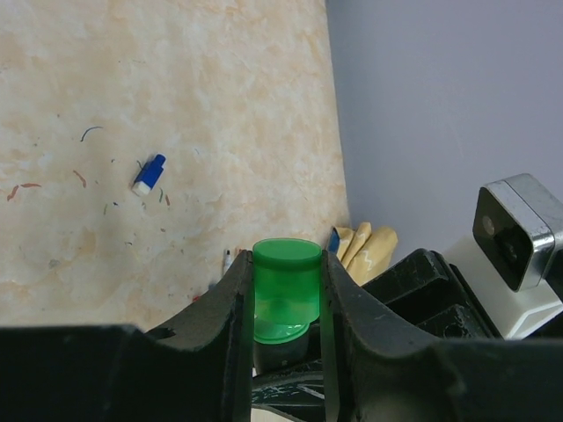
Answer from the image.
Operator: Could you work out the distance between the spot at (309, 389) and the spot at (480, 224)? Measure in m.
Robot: 0.119 meters
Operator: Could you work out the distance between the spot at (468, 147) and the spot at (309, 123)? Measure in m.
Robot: 0.254 meters
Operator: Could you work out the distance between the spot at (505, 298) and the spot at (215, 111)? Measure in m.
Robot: 0.326 meters
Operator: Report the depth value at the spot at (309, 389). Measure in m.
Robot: 0.185 meters
